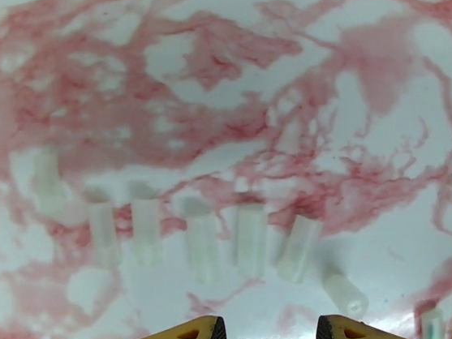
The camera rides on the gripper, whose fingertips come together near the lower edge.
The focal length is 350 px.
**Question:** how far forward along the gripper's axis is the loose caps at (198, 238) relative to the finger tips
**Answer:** 8.5 centimeters.

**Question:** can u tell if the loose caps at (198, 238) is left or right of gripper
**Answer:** Left.

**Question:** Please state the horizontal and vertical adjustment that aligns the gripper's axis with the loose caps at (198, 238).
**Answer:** Left by 4.2 centimeters / down by 3.7 centimeters.

